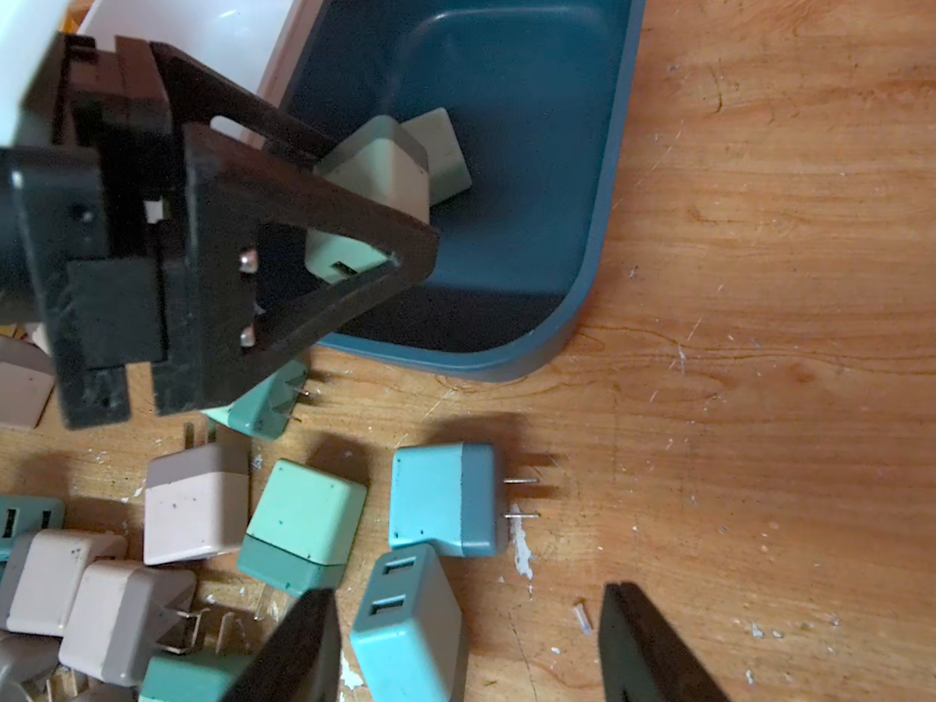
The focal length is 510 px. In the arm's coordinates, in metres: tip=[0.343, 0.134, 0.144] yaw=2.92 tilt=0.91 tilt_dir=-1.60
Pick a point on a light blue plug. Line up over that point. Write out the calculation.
Light blue plug: pixel (409, 643)
Spot straight below the gripper: (545, 588)
Offset right in the picture ≈ -0.039 m
Offset up in the picture ≈ -0.014 m
Picture right, in the arm's axes = (cos(yaw), sin(yaw)) = (cos(2.92), sin(2.92)) = (-0.976, 0.220)
Picture up, in the arm's axes = (-sin(yaw), cos(yaw)) = (-0.220, -0.976)
Move = offset right × picture right + offset up × picture up = -0.039 × (-0.976, 0.220) + (-0.014) × (-0.220, -0.976) = (0.041, 0.005) m
New position = tip + move = (0.343, 0.134) + (0.041, 0.005) = (0.384, 0.139) m
Length of the move = √(0.041² + 0.005²) = 0.041 m
Lined up already (within 0.02 m)? 0.041 ≥ 0.02, so no
